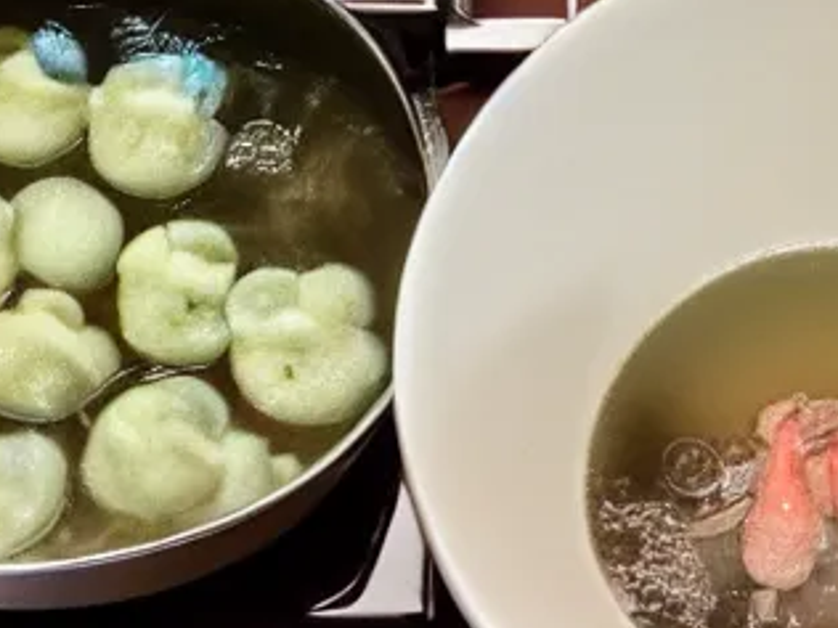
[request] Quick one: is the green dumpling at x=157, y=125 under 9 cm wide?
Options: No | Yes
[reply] Yes
